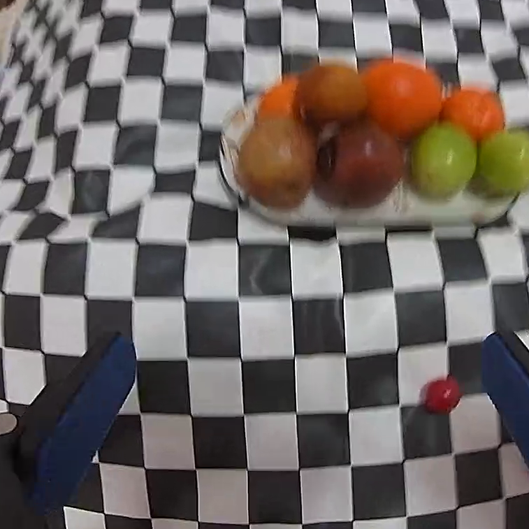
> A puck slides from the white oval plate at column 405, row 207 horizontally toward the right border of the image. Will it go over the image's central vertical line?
No
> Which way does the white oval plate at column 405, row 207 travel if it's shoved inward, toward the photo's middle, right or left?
Left
